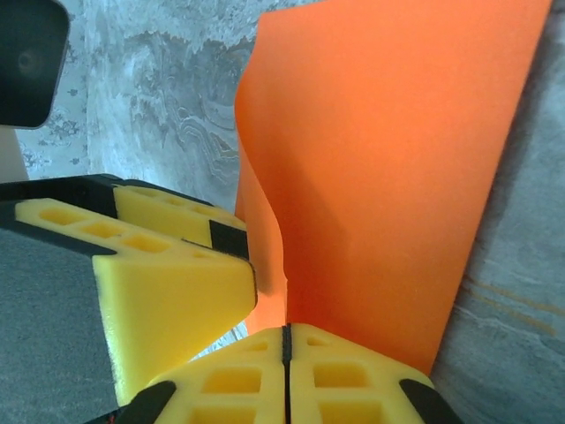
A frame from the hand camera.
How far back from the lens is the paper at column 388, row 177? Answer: 78 mm
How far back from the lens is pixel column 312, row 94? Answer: 97 mm
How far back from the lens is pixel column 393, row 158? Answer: 77 mm
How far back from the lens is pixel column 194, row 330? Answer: 85 mm
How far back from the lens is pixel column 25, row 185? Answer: 116 mm
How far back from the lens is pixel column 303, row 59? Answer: 99 mm
